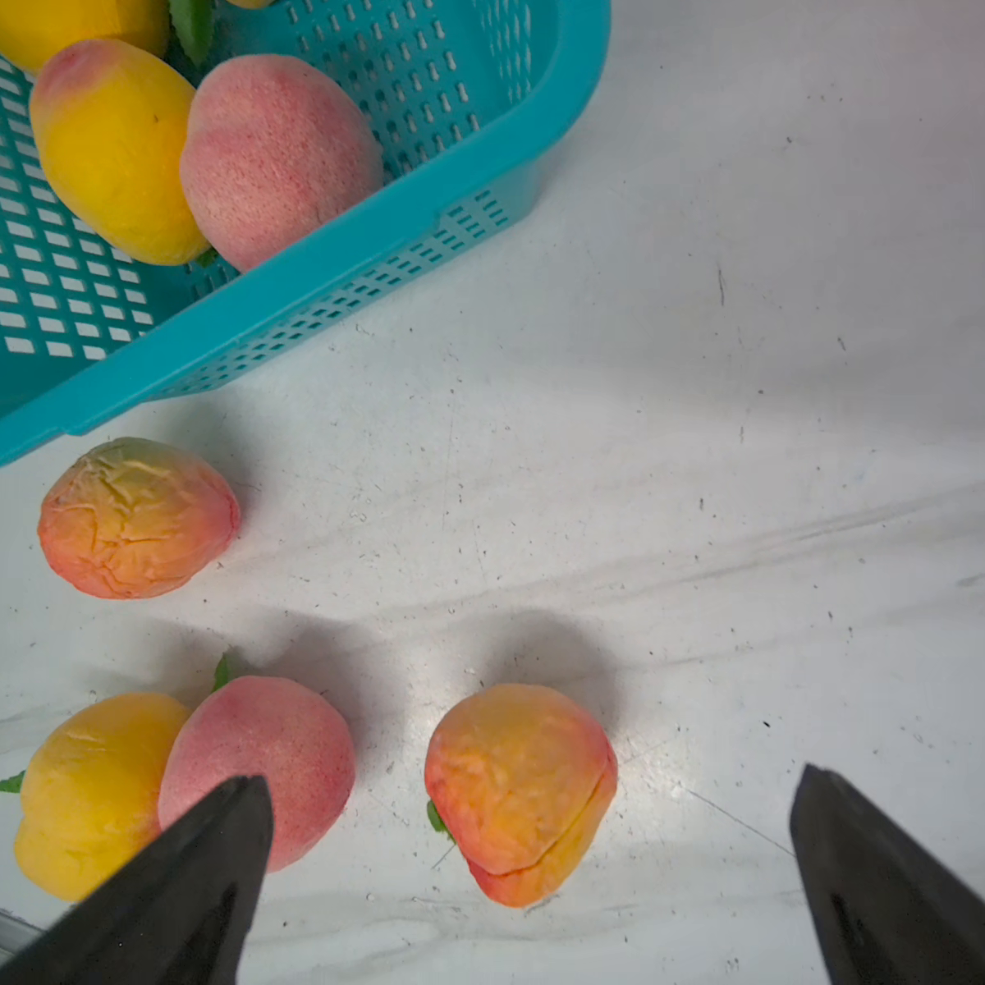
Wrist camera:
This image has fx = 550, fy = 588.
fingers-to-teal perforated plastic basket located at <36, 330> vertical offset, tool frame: Up 42 mm
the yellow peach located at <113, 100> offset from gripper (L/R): Left 164 mm
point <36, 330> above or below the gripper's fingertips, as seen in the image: Above
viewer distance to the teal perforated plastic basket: 230 mm
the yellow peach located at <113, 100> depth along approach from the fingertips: 190 mm
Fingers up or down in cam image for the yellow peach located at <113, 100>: Up
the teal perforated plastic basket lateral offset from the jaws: Left 208 mm
